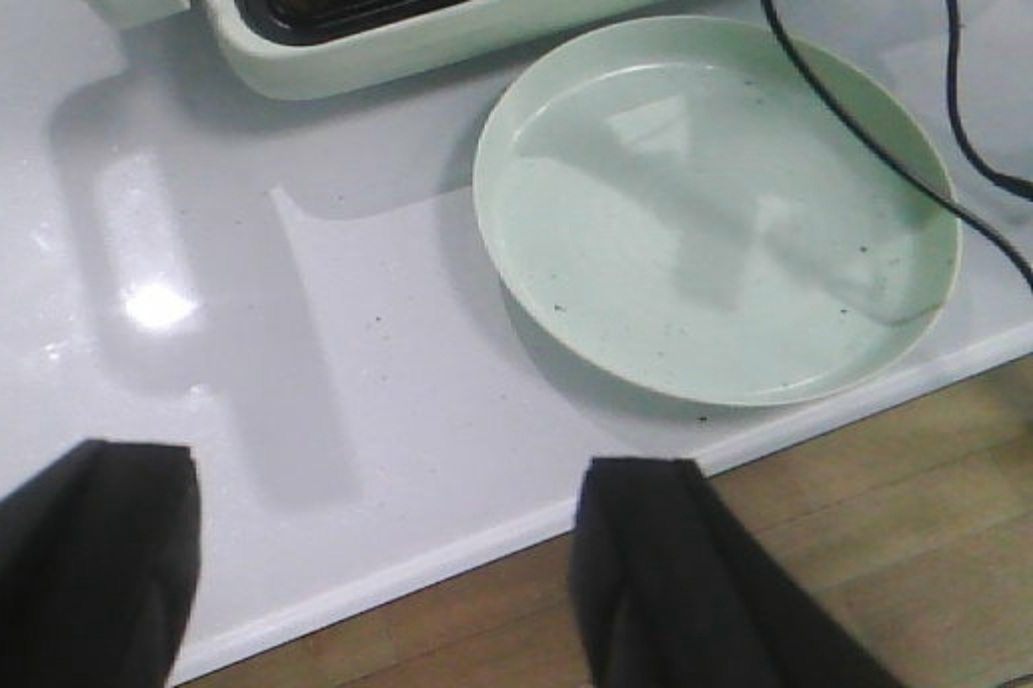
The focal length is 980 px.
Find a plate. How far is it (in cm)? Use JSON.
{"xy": [683, 217], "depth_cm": 40.1}
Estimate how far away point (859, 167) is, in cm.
41.0
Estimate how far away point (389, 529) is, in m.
0.35
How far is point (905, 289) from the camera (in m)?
0.38
